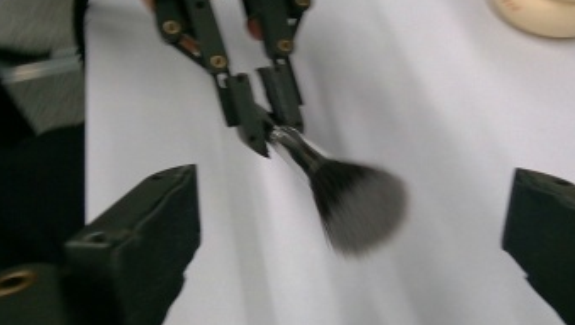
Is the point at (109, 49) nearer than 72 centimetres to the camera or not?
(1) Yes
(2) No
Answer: 1
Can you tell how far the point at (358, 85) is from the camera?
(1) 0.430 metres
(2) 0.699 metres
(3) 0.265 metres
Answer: 3
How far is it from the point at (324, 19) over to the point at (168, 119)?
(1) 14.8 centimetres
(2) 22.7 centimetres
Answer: 1
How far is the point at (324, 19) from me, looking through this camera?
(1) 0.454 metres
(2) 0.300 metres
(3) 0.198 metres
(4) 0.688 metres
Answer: 2
